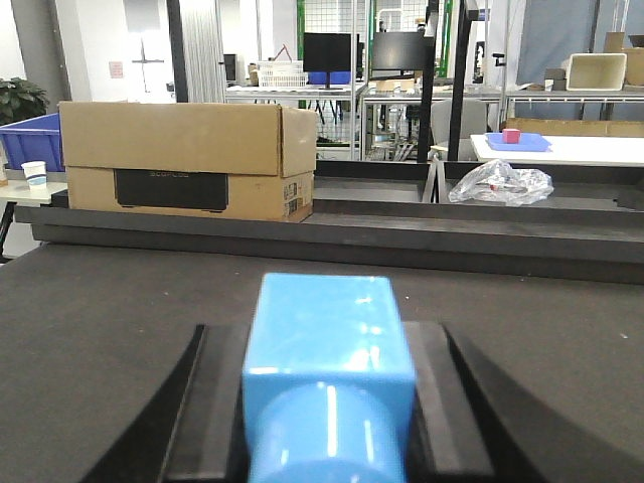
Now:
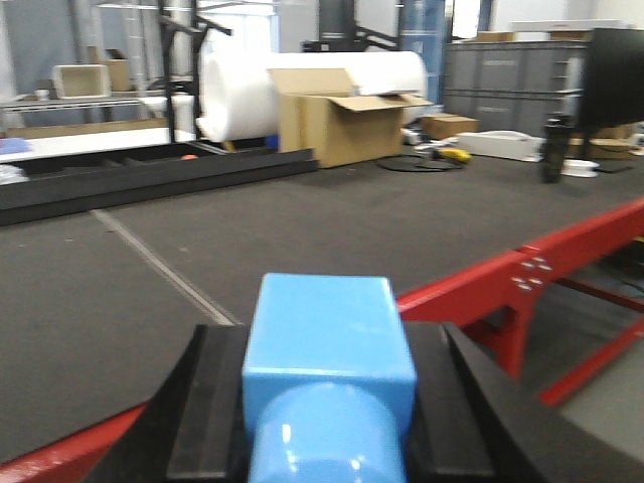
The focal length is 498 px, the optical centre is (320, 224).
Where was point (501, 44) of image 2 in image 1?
out of view
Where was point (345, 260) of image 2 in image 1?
[565, 306]
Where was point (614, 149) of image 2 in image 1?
out of view
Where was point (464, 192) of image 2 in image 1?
out of view
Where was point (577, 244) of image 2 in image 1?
out of view
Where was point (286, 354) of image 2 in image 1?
moved
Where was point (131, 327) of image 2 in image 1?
hidden
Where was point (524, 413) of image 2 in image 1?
on the gripper
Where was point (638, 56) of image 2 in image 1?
out of view
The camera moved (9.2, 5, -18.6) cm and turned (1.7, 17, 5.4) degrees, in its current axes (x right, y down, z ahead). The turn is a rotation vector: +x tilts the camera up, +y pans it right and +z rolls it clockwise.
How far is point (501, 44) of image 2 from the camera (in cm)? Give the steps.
Match in image 1: out of view, so can't triangulate
Estimated depth ≈ 222.2 cm
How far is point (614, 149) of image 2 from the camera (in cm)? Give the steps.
Match in image 1: out of view, so can't triangulate
Estimated depth ≈ 188.6 cm
